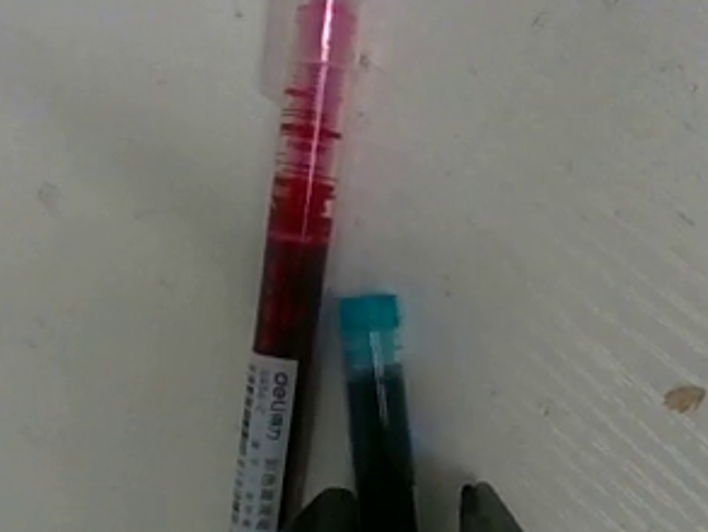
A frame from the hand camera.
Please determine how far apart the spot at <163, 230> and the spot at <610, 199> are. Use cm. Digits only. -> 6.9
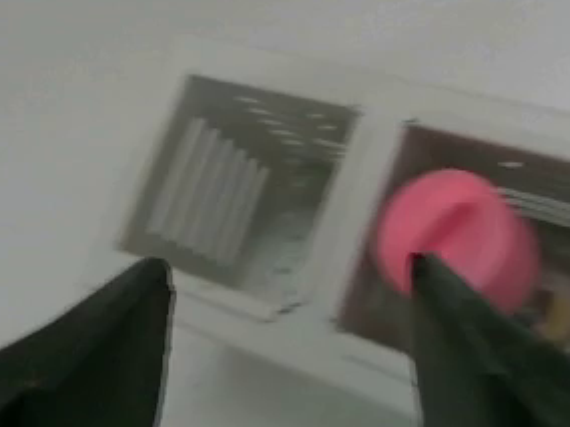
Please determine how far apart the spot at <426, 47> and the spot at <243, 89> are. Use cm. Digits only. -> 15.5
